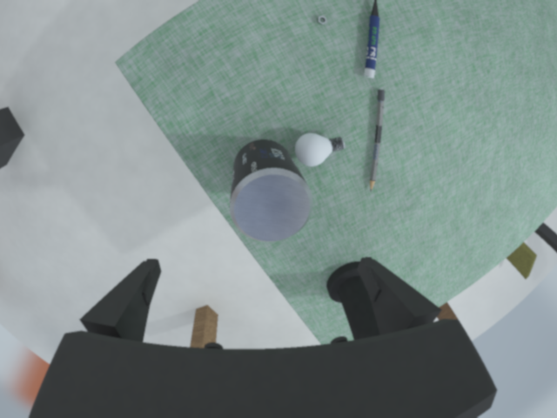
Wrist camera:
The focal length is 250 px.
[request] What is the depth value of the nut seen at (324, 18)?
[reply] 225mm
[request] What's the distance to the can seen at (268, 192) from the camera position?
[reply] 206mm
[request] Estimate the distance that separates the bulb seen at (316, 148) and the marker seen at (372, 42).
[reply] 152mm
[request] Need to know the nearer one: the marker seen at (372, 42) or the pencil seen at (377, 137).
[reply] the marker
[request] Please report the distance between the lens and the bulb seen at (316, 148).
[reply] 268mm
